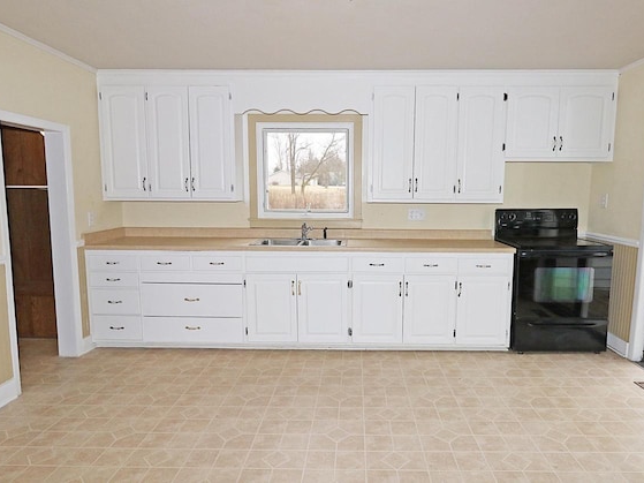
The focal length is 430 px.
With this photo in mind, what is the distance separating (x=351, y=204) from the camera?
413 cm

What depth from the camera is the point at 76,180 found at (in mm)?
3591

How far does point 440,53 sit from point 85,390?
11.6ft

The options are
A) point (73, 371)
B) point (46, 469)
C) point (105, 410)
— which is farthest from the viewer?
point (73, 371)

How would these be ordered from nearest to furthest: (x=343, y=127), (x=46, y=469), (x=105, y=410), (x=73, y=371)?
(x=46, y=469) → (x=105, y=410) → (x=73, y=371) → (x=343, y=127)

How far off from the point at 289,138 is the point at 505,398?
2863mm

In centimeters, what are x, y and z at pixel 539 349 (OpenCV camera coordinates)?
(184, 91, 353)

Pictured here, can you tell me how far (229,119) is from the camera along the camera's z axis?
12.5 feet

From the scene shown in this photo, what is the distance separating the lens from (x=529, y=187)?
4035 mm

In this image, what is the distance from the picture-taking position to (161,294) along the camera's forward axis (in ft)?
12.1

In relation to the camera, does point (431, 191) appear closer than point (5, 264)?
No

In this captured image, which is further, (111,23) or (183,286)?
(183,286)

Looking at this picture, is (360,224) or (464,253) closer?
(464,253)

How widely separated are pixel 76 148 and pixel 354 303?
2.63 metres

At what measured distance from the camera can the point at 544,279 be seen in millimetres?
3473

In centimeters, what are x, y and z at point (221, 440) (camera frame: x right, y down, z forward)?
(-56, 111, 240)

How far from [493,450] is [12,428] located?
274 centimetres

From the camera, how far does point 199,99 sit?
12.5 feet

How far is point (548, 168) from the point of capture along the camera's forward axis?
13.1 ft

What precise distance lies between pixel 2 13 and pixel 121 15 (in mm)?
681

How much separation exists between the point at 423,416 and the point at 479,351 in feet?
4.19

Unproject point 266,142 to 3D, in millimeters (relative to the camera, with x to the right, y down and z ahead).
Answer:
(-529, -953, 4132)

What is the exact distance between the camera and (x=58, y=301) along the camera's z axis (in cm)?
363
